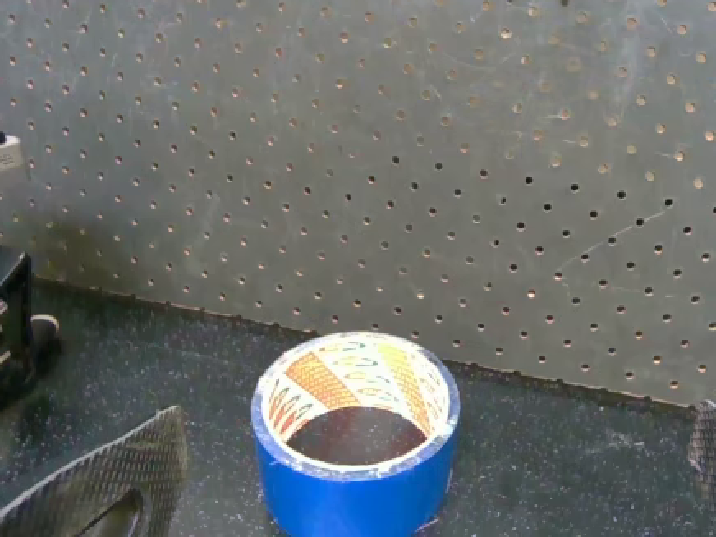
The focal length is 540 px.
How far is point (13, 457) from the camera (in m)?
0.25
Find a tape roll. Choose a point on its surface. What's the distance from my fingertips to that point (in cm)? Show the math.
Where the fingertips would meet: pixel (441, 412), depth ≈ 9.9 cm
Tape roll: pixel (353, 371), depth ≈ 28.0 cm
Forward = object depth - fingertip depth = 28.0 - 9.9 = 18.1 cm
Right of the fingertips ≈ -4.5 cm
Down from the fingertips ≈ 3.5 cm
Distance = √(forward² + right² + down²) = √(18.1² + (-4.5)² + 3.5²) = 19.0 cm
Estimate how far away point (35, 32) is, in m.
0.34
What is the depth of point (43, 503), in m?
0.07
